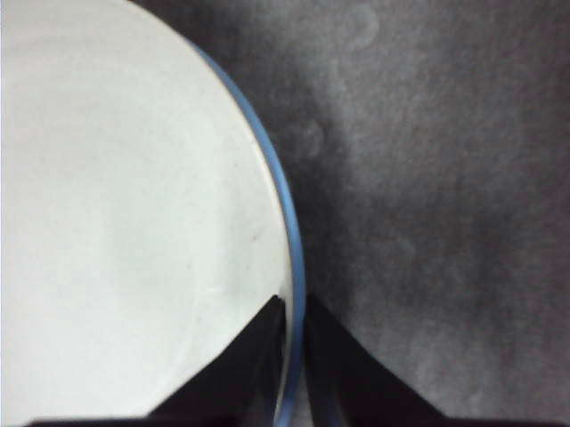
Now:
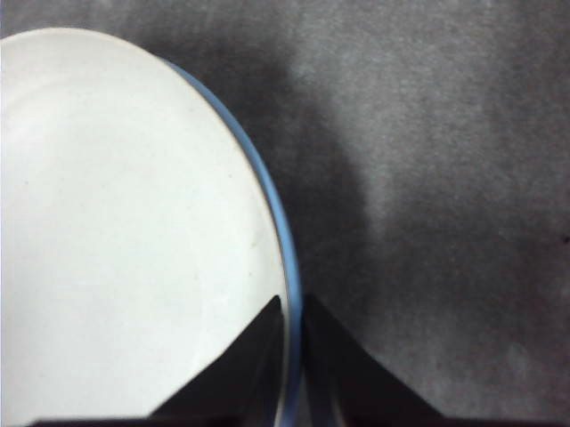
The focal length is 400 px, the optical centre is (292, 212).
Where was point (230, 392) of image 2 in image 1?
on the gripper
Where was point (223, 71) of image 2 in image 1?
out of view
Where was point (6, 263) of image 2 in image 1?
out of view
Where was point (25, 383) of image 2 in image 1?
out of view
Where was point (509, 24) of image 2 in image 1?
out of view
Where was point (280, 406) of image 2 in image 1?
on the gripper
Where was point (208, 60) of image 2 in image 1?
out of view
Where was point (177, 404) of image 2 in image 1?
on the gripper
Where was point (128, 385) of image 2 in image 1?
out of view
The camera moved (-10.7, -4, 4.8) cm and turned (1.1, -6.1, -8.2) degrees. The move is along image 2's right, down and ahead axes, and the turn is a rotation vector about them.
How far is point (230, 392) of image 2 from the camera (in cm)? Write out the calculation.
Match in image 1: it moves with the camera, so can't triangulate
Estimated depth: about 7.3 cm
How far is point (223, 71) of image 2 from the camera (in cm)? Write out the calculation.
Match in image 1: out of view, so can't triangulate
Estimated depth: about 17.3 cm
